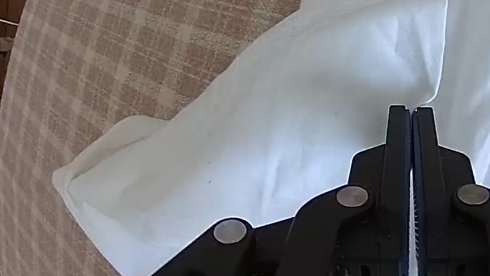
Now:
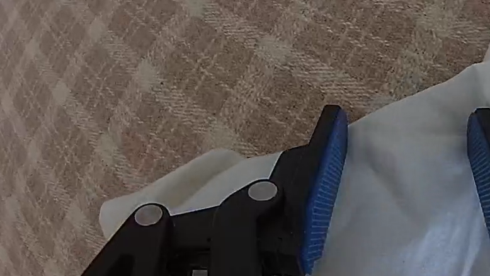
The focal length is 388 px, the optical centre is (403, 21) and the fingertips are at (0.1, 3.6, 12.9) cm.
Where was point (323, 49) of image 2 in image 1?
[210, 23]
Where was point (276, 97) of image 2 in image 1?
[190, 61]
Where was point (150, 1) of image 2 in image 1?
[116, 25]
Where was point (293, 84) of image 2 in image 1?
[197, 50]
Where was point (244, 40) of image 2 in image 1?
[169, 31]
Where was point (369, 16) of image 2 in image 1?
out of view
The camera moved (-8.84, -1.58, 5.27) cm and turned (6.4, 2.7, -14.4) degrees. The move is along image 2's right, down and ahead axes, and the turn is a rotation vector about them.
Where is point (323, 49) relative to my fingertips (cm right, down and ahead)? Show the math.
Match in image 1: (210, 23)
Lens distortion: too large to triangulate
Estimated depth ~ 14.2 cm
Right of the camera = (x - centre x) * depth / focal length = (323 - 403) * 14.2 / 388 = -2.9 cm
Down from the camera = (y - centre y) * depth / focal length = (49 - 21) * 14.2 / 388 = 1.0 cm
From the fingertips = (right, down, depth) - fingertips = (-2.9, 1.0, 14.2) - (0.1, 3.6, 12.9) = (-3.0, -2.6, 1.3) cm
If I closed now, would that point be between the fingertips? no
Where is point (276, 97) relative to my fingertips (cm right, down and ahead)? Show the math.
Match in image 1: (190, 61)
Lens distortion: too large to triangulate
Estimated depth ~ 13.5 cm
Right of the camera ~ -4.7 cm
Down from the camera ~ 2.8 cm
From the fingertips = (right, down, depth) - fingertips = (-4.7, 2.8, 13.5) - (0.1, 3.6, 12.9) = (-4.8, -0.8, 0.6) cm
If I closed now, would that point be between the fingertips? maybe
